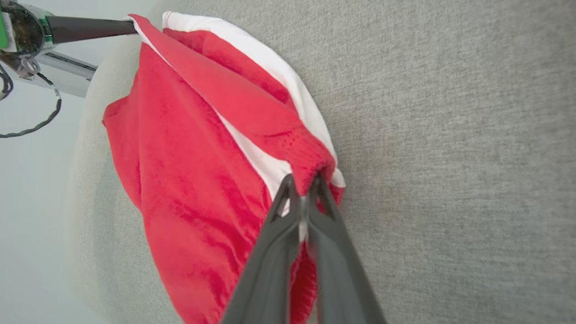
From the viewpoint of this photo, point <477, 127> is 11.1 cm away.
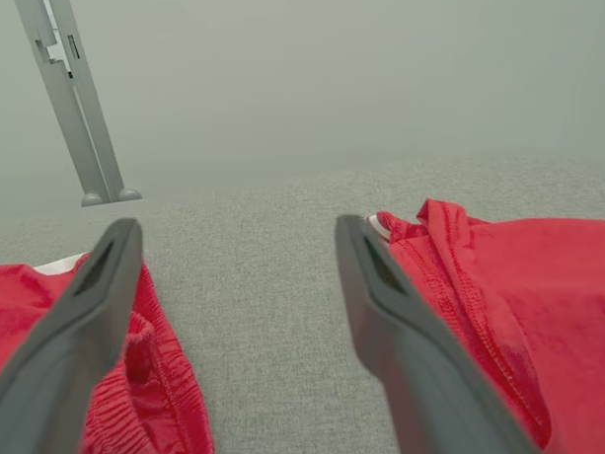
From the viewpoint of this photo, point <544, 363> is 24.1 cm away.
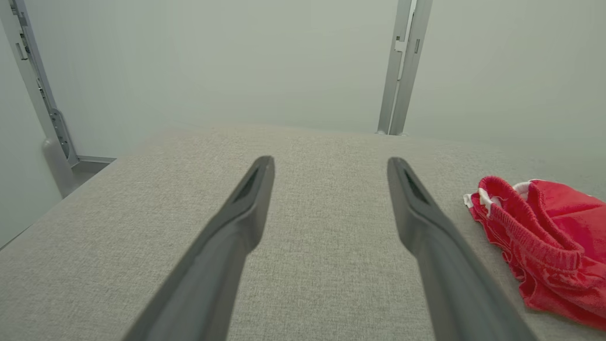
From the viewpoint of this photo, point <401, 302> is 22.8 cm away.
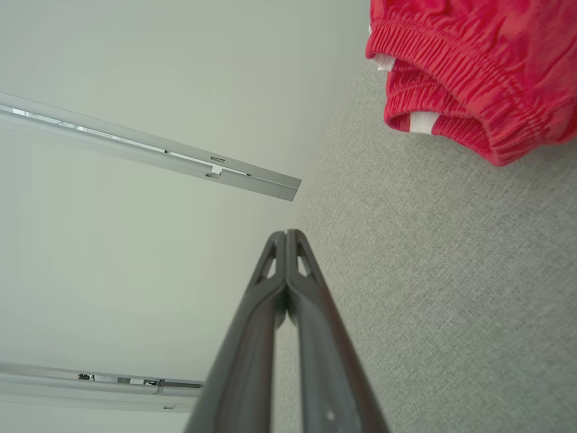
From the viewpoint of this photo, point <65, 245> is 85.2 cm away.
